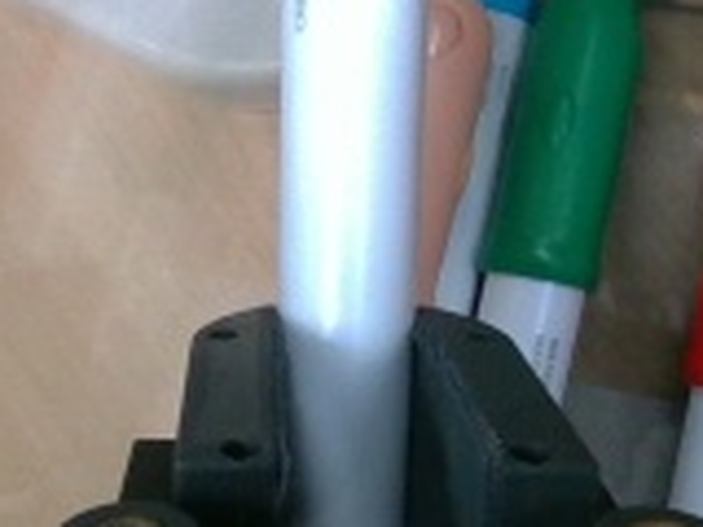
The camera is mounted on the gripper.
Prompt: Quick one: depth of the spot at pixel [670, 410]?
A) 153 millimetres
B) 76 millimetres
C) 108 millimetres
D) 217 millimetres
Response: A

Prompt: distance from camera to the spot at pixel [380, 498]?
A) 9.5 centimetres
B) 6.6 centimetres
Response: A

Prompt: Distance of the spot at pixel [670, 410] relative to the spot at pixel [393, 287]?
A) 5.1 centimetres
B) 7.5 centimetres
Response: B

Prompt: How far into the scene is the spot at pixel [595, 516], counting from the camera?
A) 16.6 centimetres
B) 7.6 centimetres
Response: B

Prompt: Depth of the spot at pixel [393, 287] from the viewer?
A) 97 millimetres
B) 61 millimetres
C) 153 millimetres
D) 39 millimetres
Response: A

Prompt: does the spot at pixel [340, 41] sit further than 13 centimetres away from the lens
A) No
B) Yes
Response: A

